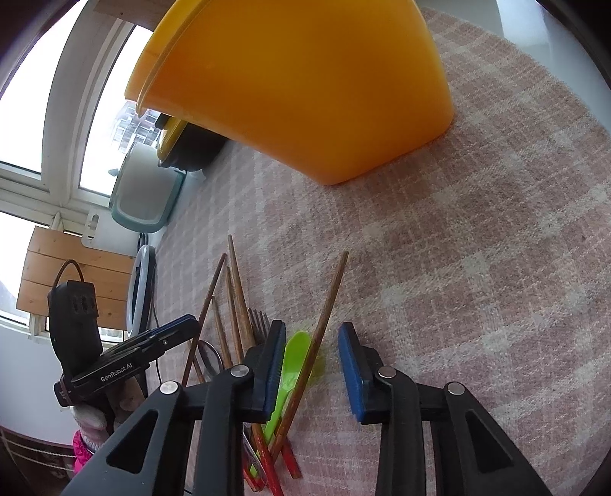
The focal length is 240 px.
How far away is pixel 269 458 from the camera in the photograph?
0.128 metres

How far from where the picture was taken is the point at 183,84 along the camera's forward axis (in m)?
0.061

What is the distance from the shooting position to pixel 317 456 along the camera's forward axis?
0.123 meters

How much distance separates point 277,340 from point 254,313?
0.092m

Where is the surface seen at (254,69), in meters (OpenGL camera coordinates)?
(-0.020, 0.073, -0.063)

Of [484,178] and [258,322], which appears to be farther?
[258,322]

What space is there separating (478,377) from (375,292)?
74 mm

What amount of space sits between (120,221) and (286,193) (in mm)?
408

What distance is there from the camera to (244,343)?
18.1cm

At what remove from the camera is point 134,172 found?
0.354 m

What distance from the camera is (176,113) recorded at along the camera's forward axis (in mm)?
79

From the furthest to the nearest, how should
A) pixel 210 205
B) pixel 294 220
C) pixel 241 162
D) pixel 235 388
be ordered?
pixel 210 205, pixel 241 162, pixel 294 220, pixel 235 388

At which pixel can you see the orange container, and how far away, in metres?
[305, 84], 0.074 metres

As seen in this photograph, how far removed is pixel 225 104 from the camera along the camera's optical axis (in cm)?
7.8

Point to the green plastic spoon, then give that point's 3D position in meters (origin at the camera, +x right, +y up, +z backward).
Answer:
[291, 366], at (-0.010, -0.066, -0.143)

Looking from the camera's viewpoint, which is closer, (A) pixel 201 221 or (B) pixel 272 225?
(B) pixel 272 225

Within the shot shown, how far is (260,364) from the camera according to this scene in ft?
0.279

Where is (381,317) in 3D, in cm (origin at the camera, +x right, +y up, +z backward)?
(4.0, -2.8, -12.1)
